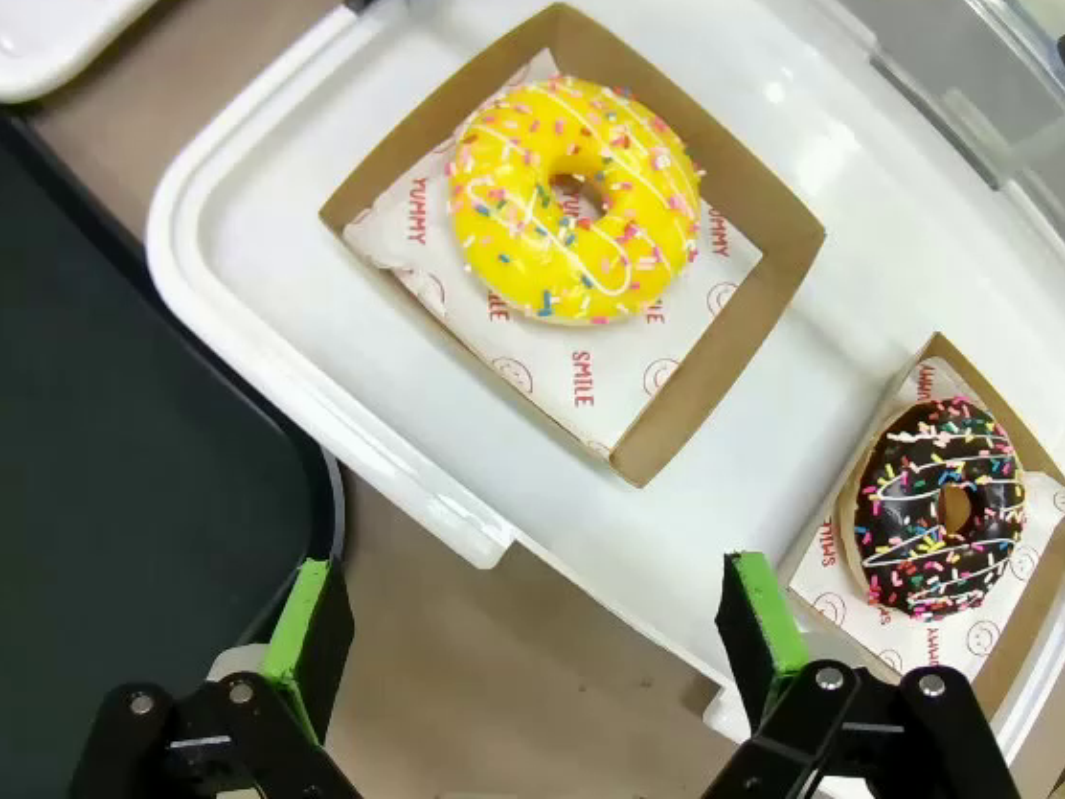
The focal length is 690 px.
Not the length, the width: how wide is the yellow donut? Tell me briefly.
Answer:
Something like 8.9 cm.
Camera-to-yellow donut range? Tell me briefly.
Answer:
The depth is 22.7 cm.
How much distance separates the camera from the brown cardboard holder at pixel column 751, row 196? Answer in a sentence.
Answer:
The brown cardboard holder at pixel column 751, row 196 sits about 26.6 cm away.
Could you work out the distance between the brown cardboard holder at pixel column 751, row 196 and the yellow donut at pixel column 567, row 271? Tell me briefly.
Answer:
I get 8.9 cm.
